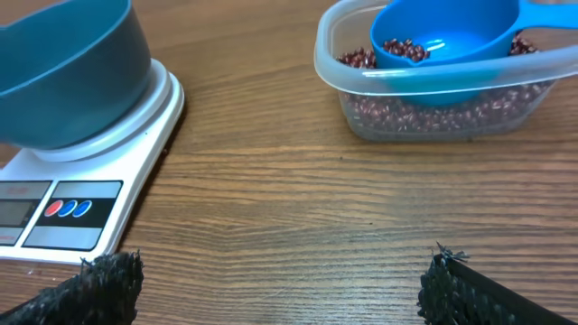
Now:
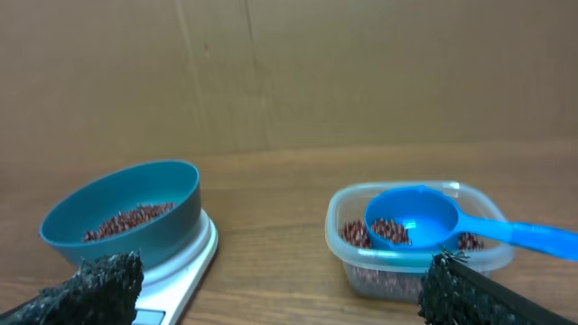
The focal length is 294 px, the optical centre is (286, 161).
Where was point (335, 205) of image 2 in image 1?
[328, 24]
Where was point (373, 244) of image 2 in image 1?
[383, 65]
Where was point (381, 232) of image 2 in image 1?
[394, 53]
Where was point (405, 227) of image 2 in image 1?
[429, 48]
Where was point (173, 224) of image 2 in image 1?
[103, 71]
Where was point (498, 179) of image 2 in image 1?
out of view
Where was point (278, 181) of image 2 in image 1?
[258, 22]
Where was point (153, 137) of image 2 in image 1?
out of view
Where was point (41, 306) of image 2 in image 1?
on the gripper
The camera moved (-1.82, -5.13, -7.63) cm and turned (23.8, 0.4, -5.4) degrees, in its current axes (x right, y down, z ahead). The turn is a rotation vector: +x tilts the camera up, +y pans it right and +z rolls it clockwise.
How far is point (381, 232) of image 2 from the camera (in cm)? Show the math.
Same point in image 1: (394, 53)
Lens distortion: small
Corrected for the turn = (394, 53) rotated by (-23.8, -0.4, 5.4) degrees = (390, 189)
Disparity in y = 189 − 232 = -43 px
Pixels from centre = 189 − 161 = 28 px
Depth = (focal length × move down − pixels from centre × move ahead) ÷ disparity = (294 × (-5.13) − 28 × (-7.63)) ÷ (-43) = (-1508.22 − (-213.64)) ÷ (-43) = -1294.58 ÷ (-43) = 30.1 cm
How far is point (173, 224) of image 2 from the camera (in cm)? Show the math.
Same point in image 1: (103, 71)
Lens distortion: small
Corrected for the turn = (103, 71) rotated by (-23.8, -0.4, 5.4) degrees = (112, 180)
Disparity in x = 112 − 173 = -61 px
Pixels from centre = 112 − 286 = -174 px
Depth = (focal length × move right − pixels from centre × move ahead) ÷ disparity = (294 × (-1.82) − (-174) × (-7.63)) ÷ (-61) = (-535.08 − 1327.62) ÷ (-61) = -1862.7 ÷ (-61) = 30.5 cm
